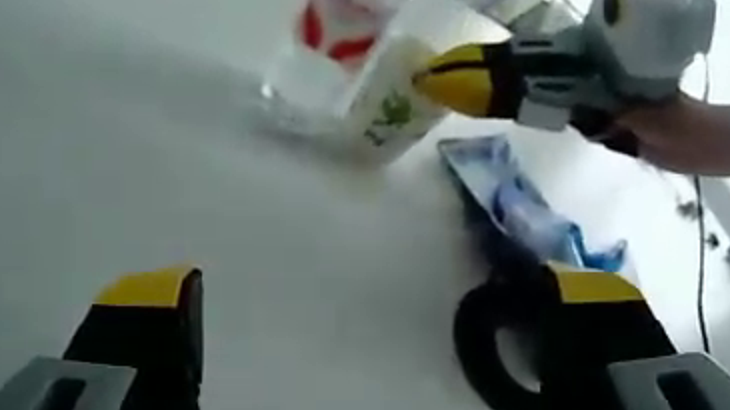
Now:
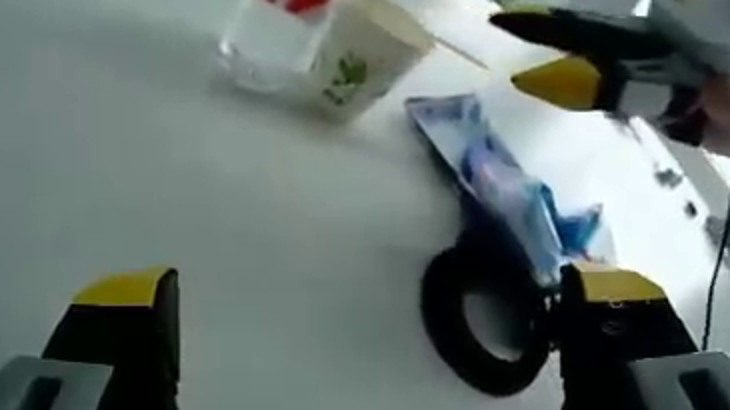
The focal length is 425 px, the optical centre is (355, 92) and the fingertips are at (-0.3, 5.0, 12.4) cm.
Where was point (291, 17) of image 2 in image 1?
[333, 63]
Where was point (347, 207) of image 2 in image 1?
[385, 246]
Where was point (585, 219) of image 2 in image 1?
[609, 255]
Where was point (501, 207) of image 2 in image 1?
[531, 244]
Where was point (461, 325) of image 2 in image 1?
[494, 360]
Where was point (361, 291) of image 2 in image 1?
[391, 325]
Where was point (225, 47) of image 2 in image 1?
[266, 90]
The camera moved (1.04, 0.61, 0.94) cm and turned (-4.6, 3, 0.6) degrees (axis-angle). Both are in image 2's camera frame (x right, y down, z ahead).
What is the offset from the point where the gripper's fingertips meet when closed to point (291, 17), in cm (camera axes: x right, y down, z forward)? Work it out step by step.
In image 1: (333, 63)
Lens distortion: too large to triangulate
Depth ≈ 24.8 cm
Right of the camera = (x - centre x) × depth / focal length = (291 - 355) × 24.8 / 425 = -3.7 cm
Down from the camera = (y - centre y) × depth / focal length = (17 - 92) × 24.8 / 425 = -4.4 cm
From the fingertips = (right, down, depth) - fingertips = (-3.7, -4.4, 24.8) - (-0.3, 5.0, 12.4) = (-3.4, -9.4, 12.4) cm
Between the fingers? no
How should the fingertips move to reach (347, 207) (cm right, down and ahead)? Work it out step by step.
In image 1: (385, 246)
Lens distortion: too large to triangulate
Depth ≈ 24.9 cm
Right of the camera ≈ -0.5 cm
Down from the camera ≈ 6.9 cm
From the fingertips = (right, down, depth) - fingertips = (-0.5, 6.9, 24.9) - (-0.3, 5.0, 12.4) = (-0.2, 1.9, 12.5) cm
Between the fingers? no
